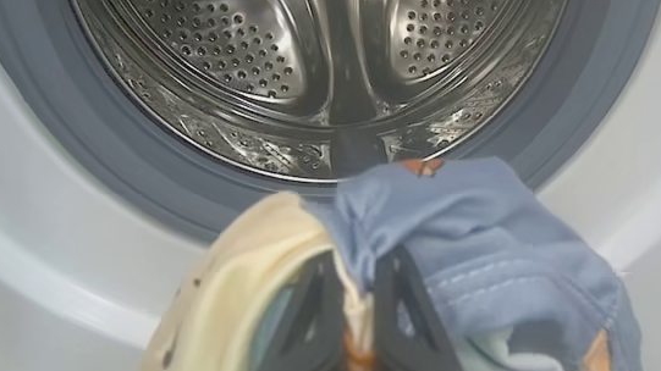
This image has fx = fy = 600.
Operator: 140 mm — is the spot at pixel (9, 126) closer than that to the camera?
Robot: No
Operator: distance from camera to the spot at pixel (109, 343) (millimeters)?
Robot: 371 mm
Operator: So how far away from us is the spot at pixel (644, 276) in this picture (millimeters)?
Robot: 366 mm
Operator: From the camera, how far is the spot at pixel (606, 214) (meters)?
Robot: 0.359 m
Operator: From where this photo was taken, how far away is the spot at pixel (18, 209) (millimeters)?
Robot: 340 mm
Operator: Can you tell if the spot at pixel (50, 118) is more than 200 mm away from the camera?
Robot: Yes
